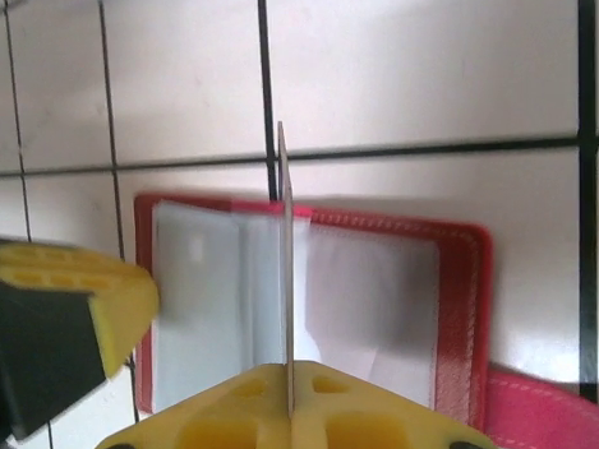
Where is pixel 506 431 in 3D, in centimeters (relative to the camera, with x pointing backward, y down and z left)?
(-14.4, 5.8, -5.7)

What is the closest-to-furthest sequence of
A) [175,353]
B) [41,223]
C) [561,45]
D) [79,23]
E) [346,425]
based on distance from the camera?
[346,425] → [561,45] → [175,353] → [79,23] → [41,223]

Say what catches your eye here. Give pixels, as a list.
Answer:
- credit card [285,253]

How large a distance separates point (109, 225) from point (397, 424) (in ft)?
0.699

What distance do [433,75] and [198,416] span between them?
0.369 ft

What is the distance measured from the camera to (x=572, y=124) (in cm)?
12.5

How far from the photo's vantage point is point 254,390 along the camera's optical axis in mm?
81

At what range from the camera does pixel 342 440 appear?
7.2cm

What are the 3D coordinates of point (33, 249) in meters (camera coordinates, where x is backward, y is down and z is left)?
(-0.205, 0.010, 0.111)

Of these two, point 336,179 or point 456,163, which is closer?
point 456,163

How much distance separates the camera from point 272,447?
6.4cm

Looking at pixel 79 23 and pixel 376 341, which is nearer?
pixel 376 341

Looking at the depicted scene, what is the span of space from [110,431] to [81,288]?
13.4 cm

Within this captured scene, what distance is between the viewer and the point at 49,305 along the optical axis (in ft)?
0.553

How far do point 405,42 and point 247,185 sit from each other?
0.078 meters

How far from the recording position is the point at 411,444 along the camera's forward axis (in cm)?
6.6

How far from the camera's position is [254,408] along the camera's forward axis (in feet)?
0.241

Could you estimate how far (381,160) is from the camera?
157mm
